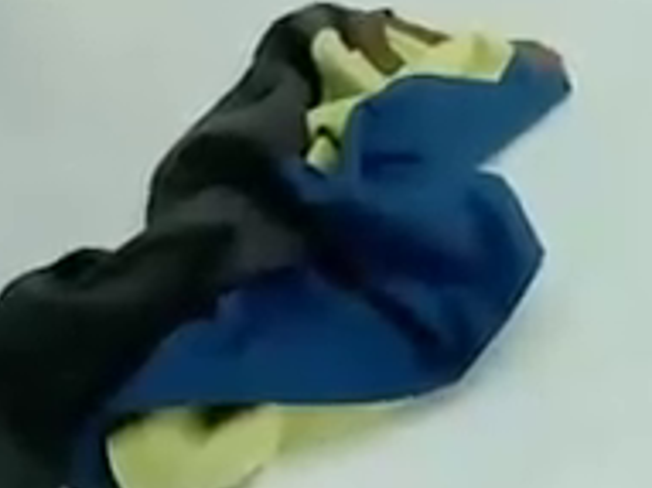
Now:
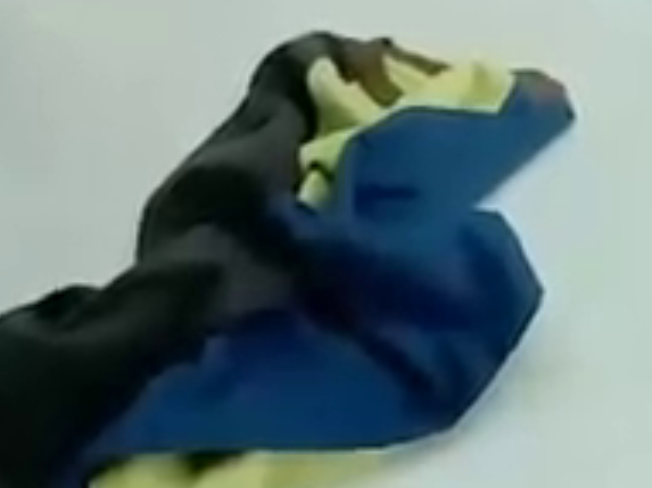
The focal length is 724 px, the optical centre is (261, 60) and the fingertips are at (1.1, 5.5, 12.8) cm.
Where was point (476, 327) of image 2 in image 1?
[480, 284]
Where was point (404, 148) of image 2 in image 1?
[408, 114]
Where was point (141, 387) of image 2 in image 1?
[156, 344]
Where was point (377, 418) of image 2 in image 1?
[386, 371]
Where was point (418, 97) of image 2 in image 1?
[419, 66]
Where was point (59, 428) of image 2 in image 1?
[77, 385]
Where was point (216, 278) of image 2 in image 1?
[229, 237]
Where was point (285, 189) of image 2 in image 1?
[293, 153]
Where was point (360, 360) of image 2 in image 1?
[368, 314]
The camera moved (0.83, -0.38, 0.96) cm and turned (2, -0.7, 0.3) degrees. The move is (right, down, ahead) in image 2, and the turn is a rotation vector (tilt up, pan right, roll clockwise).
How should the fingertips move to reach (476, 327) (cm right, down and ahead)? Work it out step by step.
In image 1: (480, 284)
Lens distortion: too large to triangulate
Estimated depth ≈ 25.6 cm
Right of the camera ≈ 8.2 cm
Down from the camera ≈ 10.3 cm
From the fingertips = (right, down, depth) - fingertips = (8.2, 10.3, 25.6) - (1.1, 5.5, 12.8) = (7.1, 4.8, 12.8) cm
If I closed now, would that point be between the fingertips? no
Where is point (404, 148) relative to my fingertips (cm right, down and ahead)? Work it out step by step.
In image 1: (408, 114)
Lens distortion: small
Without the rotation = (408, 114) rotated by (-2, 0.7, -0.3) degrees = (418, 139)
Shift in x = 418 - 404 = 14 px
Pixels from centre = 418 - 261 = 157 px
Depth = (focal length * move right - pixels from centre * move ahead) / shift = (724 * 0.83 - 157 * 0.96) / 14 = (600.92 - 150.72) / 14 = 450.2 / 14 = 32.2 cm
Right of the camera = (x - centre x) * depth / focal length = (404 - 261) * 32.2 / 724 = 6.4 cm
Down from the camera = (y - centre y) * depth / focal length = (148 - 60) * 32.2 / 724 = 3.9 cm
From the fingertips = (right, down, depth) - fingertips = (6.4, 3.9, 32.2) - (1.1, 5.5, 12.8) = (5.3, -1.6, 19.4) cm
If I closed now, would that point be between the fingertips? no
